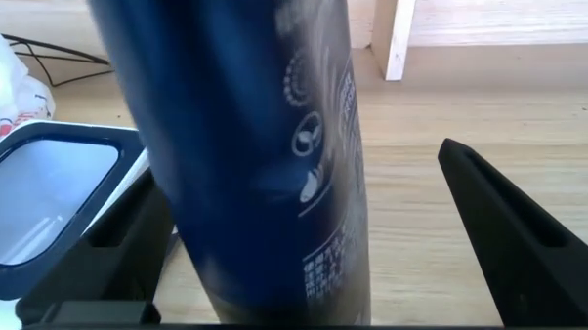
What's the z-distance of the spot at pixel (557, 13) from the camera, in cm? 37.5
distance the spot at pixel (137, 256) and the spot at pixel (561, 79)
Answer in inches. 17.0
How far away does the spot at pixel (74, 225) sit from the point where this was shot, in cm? 14.1
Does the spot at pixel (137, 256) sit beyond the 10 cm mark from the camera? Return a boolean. False
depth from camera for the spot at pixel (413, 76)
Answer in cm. 36.5
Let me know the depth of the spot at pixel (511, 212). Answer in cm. 8.6
